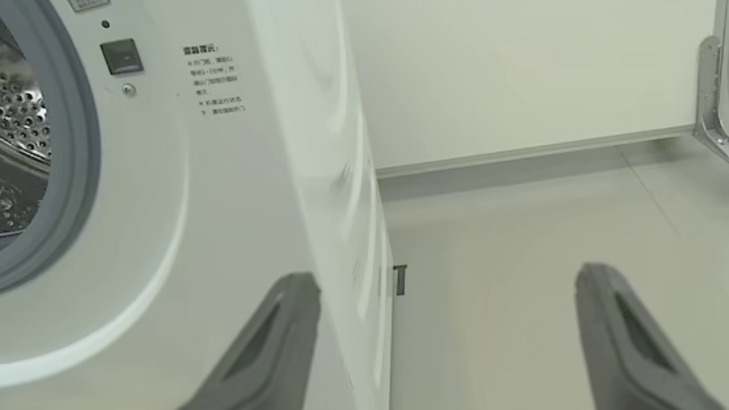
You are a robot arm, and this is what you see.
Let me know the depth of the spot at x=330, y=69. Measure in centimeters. About 64.2cm.
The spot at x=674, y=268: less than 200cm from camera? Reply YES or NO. YES.
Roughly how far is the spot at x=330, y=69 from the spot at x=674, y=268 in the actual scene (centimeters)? About 55.0cm.
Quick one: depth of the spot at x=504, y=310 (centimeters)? About 84.9cm.
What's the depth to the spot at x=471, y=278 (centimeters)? About 92.9cm.
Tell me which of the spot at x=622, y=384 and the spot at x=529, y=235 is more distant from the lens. The spot at x=529, y=235.
